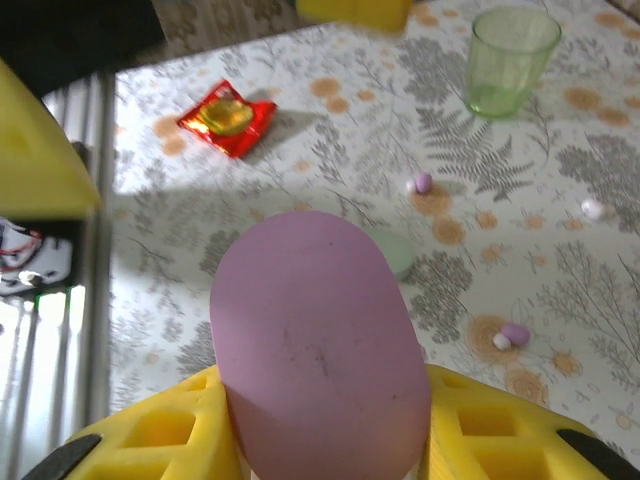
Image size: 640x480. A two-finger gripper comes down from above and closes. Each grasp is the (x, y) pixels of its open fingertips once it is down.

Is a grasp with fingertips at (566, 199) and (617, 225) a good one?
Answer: Yes

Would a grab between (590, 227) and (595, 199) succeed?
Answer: Yes

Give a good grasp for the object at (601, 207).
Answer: [[585, 227], [598, 196]]

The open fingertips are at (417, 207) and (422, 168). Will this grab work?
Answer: Yes

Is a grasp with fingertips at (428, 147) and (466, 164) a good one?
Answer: No

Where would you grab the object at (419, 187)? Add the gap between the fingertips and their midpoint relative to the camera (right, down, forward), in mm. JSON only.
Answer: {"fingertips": [[402, 184], [441, 190]], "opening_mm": 39, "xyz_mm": [100, -53, 396]}

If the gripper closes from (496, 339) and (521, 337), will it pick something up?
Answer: No

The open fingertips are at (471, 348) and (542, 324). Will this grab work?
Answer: Yes

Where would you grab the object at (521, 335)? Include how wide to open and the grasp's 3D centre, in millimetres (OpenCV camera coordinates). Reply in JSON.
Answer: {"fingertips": [[498, 314], [518, 361]], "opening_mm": 39, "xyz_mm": [147, 78, 308]}

